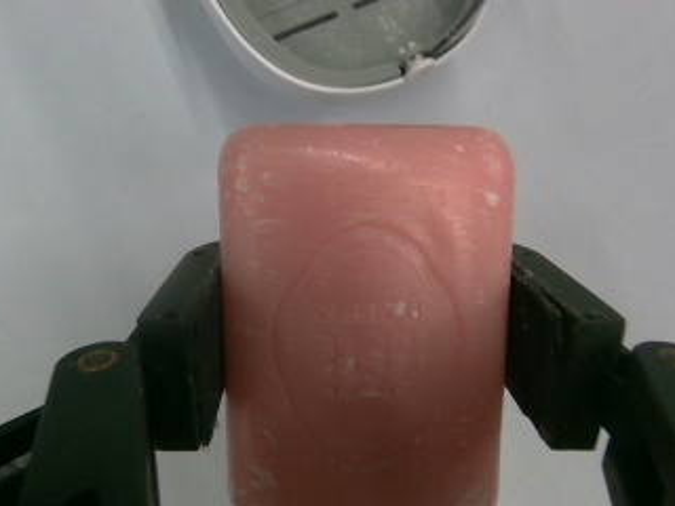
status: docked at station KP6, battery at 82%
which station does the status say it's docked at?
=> it's docked at station KP6.
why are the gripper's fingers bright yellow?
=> they aren't, they're black
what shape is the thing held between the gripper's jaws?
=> a rounded rectangle
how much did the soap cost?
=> i can't tell the soap's price from a photo.
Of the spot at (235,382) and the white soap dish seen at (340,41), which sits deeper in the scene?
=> white soap dish seen at (340,41)
